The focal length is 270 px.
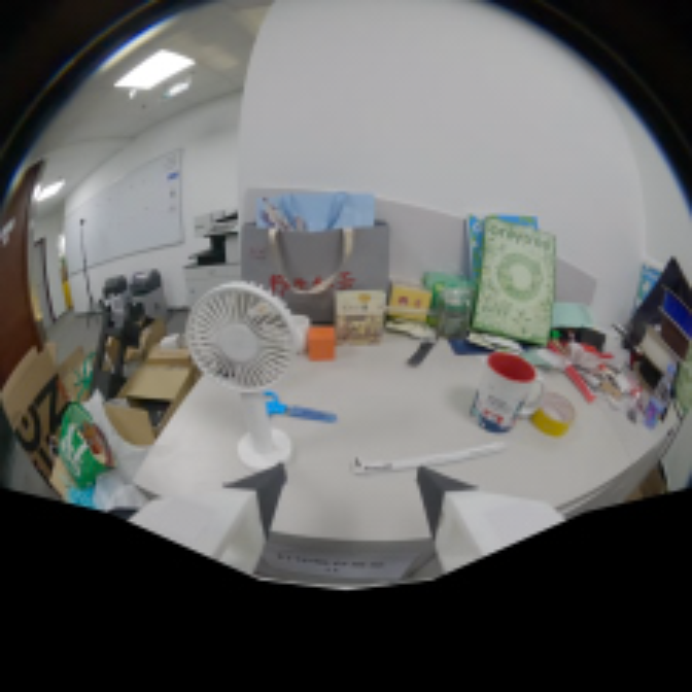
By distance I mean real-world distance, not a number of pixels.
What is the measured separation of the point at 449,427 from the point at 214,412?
358mm

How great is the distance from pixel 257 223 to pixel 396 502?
2.077 feet

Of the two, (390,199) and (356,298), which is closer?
(356,298)

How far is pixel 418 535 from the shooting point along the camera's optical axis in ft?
0.726

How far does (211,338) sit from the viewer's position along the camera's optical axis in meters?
0.234

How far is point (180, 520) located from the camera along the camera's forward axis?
0.063 metres

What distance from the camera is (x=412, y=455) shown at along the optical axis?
0.321 meters

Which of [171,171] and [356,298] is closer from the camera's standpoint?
[356,298]

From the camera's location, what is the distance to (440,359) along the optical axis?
53.1cm

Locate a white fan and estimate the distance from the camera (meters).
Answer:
[248, 347], 0.236 meters

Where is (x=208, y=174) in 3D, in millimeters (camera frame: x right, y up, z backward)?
(-1488, 1878, -2173)

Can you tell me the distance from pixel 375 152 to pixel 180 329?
276.8 centimetres

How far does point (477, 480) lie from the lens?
0.277 metres

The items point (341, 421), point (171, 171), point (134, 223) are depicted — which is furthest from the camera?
point (134, 223)

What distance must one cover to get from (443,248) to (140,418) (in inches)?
44.23

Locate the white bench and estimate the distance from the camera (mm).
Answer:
(387, 409), 403 mm

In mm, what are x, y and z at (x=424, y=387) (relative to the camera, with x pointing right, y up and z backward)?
(136, -69, -450)

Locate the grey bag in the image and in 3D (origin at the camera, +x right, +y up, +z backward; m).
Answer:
(332, 267), at (-0.029, 0.165, -0.535)

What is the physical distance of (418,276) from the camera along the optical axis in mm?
688

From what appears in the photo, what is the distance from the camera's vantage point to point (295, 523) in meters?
0.236
